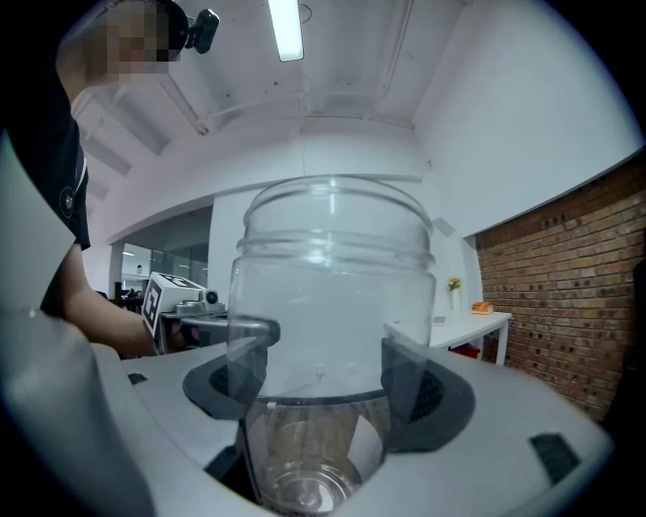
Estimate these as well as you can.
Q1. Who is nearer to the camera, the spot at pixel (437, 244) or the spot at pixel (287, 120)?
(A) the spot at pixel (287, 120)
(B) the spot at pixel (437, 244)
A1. (B)

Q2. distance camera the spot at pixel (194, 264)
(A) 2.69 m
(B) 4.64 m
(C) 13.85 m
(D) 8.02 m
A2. (A)

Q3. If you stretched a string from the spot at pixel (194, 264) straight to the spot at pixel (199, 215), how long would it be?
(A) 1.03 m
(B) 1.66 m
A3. (A)

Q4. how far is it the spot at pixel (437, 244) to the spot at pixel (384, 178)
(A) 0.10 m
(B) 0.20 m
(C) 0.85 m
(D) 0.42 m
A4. (C)

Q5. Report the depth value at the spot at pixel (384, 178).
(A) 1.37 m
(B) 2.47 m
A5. (A)

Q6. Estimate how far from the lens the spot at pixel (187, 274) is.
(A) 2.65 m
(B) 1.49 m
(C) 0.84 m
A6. (A)

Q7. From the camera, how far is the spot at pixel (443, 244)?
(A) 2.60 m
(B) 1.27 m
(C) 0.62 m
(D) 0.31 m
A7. (B)

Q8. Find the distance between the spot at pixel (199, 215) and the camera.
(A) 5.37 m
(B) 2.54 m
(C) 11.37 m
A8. (B)

